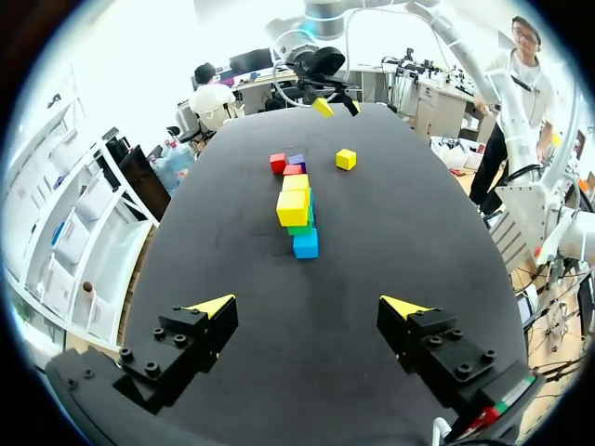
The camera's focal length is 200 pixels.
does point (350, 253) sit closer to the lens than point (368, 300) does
No.
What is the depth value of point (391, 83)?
That's 193.0 cm.
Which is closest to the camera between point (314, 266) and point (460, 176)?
Point (314, 266) is closer.
